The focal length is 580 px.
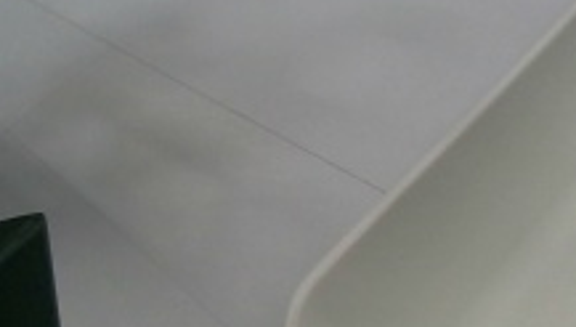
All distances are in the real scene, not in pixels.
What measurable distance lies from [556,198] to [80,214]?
23.4 centimetres

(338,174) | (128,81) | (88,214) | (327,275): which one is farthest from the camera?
(128,81)

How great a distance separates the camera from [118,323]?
0.26 m

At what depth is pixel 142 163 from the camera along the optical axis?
1.062 ft

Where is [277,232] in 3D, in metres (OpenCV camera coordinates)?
(-0.005, 0.032, 0.267)

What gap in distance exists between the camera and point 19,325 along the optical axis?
0.08m

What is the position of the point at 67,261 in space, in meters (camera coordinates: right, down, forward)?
(-0.113, 0.050, 0.292)

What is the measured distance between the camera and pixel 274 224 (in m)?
0.27

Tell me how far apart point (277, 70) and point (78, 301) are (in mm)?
169

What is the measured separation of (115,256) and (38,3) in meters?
0.29

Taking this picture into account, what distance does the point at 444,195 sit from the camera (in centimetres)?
16.1

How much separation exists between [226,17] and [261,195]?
16.1 centimetres

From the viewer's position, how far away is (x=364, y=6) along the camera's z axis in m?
0.36

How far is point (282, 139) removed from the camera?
30.6cm

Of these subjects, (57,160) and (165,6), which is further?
(165,6)

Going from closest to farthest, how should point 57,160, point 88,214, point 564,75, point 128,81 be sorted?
point 564,75 → point 88,214 → point 57,160 → point 128,81

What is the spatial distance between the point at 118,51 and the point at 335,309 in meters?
0.32

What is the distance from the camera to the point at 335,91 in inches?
12.57

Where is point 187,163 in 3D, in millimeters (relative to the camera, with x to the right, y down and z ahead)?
(-55, 0, 313)

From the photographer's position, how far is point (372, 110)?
0.992 feet

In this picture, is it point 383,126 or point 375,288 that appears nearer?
point 375,288

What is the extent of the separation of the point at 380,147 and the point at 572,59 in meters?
0.11
